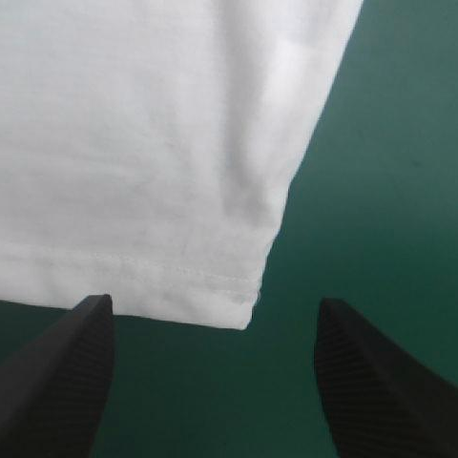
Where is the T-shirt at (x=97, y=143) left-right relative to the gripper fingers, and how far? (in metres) 0.038 m to the left
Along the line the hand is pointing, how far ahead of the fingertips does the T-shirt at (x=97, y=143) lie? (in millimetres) ~46 mm
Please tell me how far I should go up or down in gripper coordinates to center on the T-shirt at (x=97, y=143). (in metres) 0.039 m up
